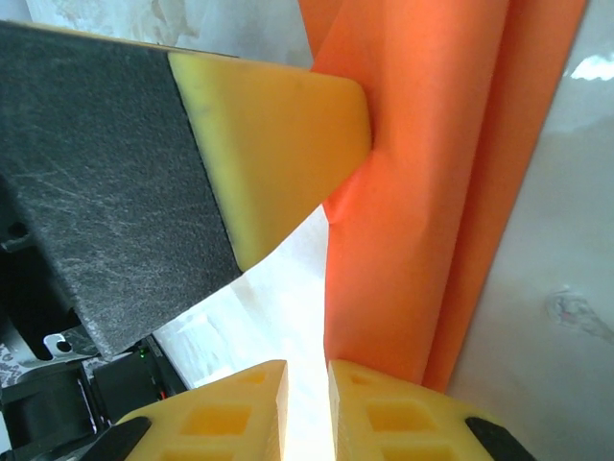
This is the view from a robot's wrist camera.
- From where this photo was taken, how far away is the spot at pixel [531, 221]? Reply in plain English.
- Maybe 6.0 cm.
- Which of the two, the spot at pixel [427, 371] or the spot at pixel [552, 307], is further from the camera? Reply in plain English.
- The more distant is the spot at pixel [427, 371].
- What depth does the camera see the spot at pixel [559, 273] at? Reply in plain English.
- It's about 5.9 cm away.
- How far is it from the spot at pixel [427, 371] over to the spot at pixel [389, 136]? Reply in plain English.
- Best guess: 5.1 cm.
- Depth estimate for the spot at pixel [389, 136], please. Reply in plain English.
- The depth is 6.9 cm.
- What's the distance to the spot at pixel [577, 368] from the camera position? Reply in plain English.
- Looks like 6.1 cm.
